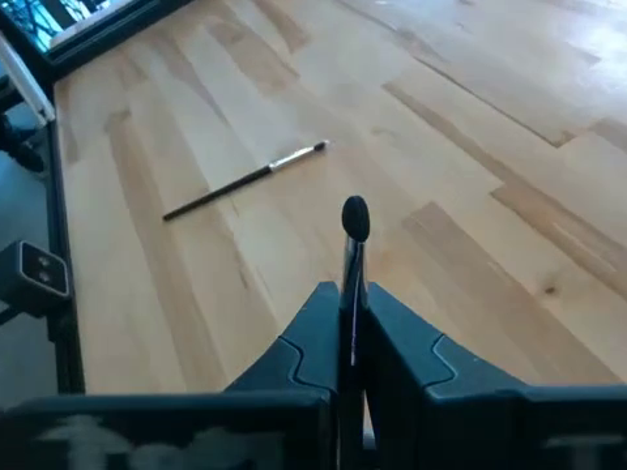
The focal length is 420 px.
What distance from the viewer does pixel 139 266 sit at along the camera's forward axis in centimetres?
35.0

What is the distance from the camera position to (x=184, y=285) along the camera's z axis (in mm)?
323

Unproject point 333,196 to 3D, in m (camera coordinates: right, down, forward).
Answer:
(0.015, -0.029, 0.325)

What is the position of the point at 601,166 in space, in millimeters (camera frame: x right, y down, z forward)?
(183, -44, 267)

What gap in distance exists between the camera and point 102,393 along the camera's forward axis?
29.0cm

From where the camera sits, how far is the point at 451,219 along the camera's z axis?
0.922ft

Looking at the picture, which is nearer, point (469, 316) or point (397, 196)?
point (469, 316)

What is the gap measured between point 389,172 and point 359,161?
1.14 inches

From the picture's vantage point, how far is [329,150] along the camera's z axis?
35.5 cm

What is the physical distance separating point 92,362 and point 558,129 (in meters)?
0.37

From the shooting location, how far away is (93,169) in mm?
458

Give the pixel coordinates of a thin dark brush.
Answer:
(354, 261)

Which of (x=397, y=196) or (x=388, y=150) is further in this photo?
(x=388, y=150)

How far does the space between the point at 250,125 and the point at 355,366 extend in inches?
13.95

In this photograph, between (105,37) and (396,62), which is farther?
(105,37)

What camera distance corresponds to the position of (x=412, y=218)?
29.2 centimetres

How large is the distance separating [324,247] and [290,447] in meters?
0.27

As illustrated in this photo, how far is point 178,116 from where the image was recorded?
463 mm
